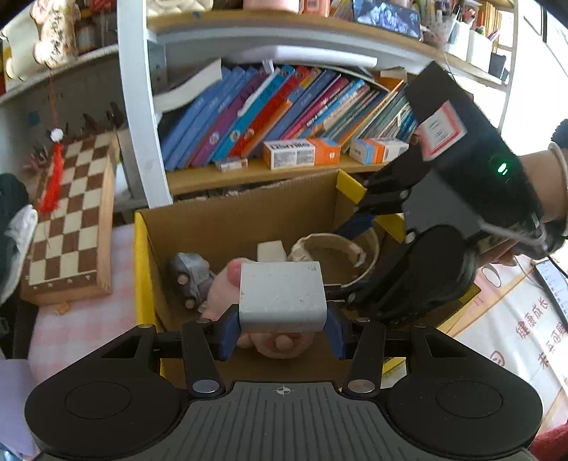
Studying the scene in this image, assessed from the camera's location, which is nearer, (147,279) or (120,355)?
(120,355)

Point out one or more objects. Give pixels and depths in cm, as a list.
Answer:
- yellow-rimmed brown cardboard box (227, 227): 28.8 cm

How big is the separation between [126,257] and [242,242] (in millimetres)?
192

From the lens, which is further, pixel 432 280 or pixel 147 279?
pixel 147 279

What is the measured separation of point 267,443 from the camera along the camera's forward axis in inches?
1.65

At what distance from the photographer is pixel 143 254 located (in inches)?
8.03

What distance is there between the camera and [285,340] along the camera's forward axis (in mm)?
208

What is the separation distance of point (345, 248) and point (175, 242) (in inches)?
6.97

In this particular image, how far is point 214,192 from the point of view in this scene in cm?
49.5

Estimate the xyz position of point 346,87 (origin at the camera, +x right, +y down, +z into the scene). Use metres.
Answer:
(0.127, -0.324, 0.464)

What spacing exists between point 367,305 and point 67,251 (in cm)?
35.2

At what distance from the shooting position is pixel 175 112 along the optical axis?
420mm

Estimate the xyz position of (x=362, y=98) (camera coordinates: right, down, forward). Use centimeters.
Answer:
(17.0, -31.9, 49.7)

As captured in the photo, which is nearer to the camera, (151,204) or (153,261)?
(153,261)

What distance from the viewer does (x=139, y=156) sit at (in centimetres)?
35.0

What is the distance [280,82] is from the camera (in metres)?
0.430

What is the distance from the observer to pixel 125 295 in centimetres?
29.5

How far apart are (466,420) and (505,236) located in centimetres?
9.9
